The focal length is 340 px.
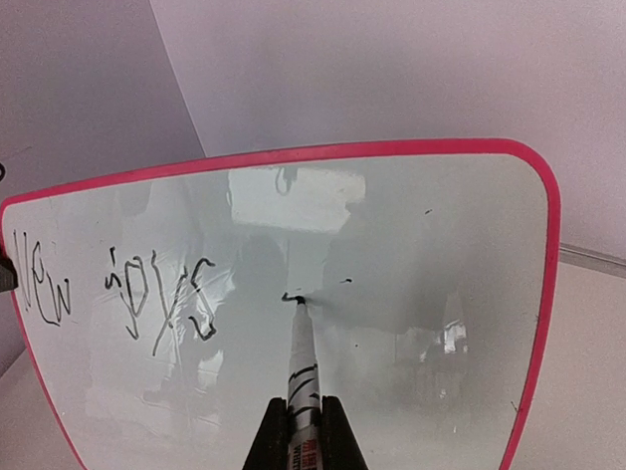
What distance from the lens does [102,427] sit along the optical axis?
0.206 meters

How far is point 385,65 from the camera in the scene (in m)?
0.400

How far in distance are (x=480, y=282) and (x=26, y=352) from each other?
0.658 meters

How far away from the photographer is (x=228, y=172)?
0.481ft

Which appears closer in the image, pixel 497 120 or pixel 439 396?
pixel 439 396

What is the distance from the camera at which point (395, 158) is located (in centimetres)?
13.0

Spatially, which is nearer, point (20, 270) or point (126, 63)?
point (20, 270)

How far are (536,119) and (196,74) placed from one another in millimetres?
571

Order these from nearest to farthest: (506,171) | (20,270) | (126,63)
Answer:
(506,171) < (20,270) < (126,63)

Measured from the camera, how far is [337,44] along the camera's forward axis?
0.412 meters

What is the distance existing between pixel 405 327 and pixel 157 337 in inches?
5.33

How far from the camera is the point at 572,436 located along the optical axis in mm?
220

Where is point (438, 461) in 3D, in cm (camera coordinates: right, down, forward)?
(7.2, 12.9, 15.8)

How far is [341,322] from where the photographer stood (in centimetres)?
14.8

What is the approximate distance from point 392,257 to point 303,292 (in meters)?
0.042

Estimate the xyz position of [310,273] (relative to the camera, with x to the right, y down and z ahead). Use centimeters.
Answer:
(-0.1, 1.6, 14.6)

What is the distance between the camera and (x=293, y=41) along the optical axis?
44.0cm

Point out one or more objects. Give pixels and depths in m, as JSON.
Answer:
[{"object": "marker", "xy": [302, 346], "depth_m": 0.114}]
